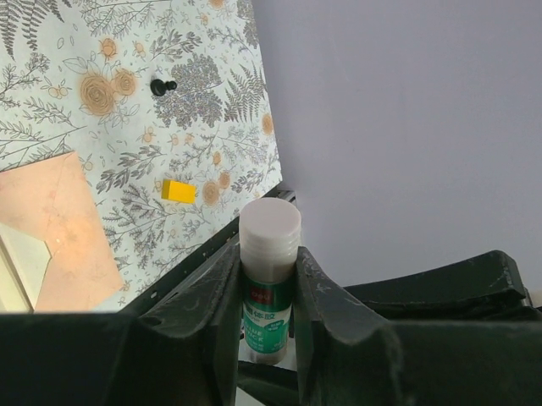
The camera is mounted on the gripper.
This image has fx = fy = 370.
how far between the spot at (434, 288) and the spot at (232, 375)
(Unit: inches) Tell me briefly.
Looks like 4.0 inches.

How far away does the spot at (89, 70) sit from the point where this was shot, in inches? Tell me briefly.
Roughly 15.0 inches from the viewpoint.

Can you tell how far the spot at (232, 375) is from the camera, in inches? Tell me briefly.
4.1 inches from the camera.

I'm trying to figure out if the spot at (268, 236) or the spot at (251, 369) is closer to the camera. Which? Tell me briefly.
Going with the spot at (268, 236).

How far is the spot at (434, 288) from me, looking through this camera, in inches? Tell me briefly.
Depth: 6.4 inches.

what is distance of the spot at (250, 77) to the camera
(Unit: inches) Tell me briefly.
Roughly 25.6 inches.

